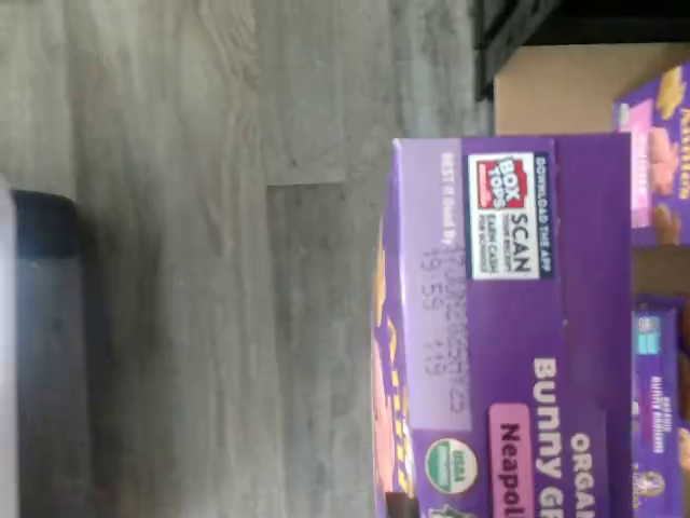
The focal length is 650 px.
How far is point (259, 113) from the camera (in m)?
0.685
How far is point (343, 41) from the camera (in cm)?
68.8
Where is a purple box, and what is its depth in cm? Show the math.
Position in the image: (652, 113)
Endpoints: (652, 81), (652, 245)
Size in pixels = 245 - 81 = 164 px
Physical size: about 13.4 cm
Distance = focal length * physical size / size in pixels = 650 * 13.4 / 164 = 53.1 cm
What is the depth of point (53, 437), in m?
0.679
